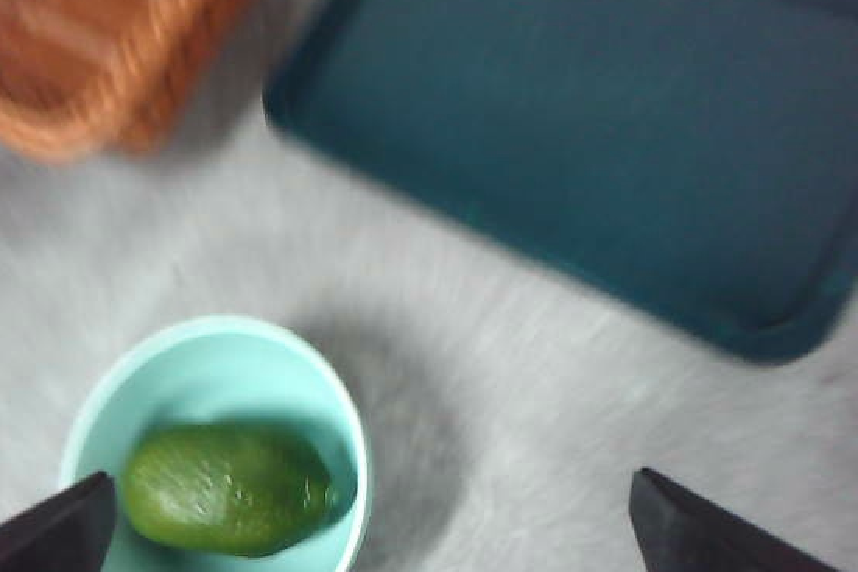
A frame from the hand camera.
<question>Someone sharing the camera's viewpoint is told to glance toward the teal bowl at pixel (x=206, y=381). With 12 o'clock straight ahead, should they glance nearer 3 o'clock or 9 o'clock?</question>
<answer>9 o'clock</answer>
<question>Which side edge of the image is the teal bowl at pixel (x=206, y=381) not close to, left or right?</question>
<answer>right</answer>
